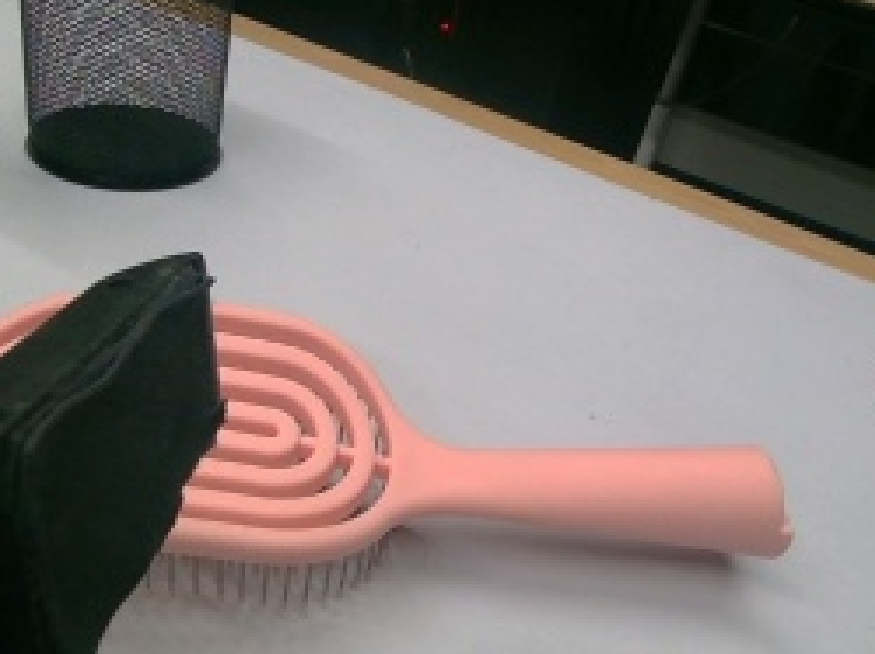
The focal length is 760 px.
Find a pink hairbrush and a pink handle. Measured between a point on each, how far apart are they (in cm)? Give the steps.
Pink hairbrush: at (323, 470), depth: about 18.3 cm
Pink handle: at (694, 498), depth: about 20.0 cm
Difference in the image plane: about 9.5 cm
Depth difference = 20.0 - 18.3 = 1.7 cm
Straight-line distance = sqrt(difference in the image plane^2 + depth difference^2) = sqrt(9.5^2 + 1.7^2) = 9.7 cm
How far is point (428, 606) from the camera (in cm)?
19.1
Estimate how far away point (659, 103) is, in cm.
171.1
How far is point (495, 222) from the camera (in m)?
0.384
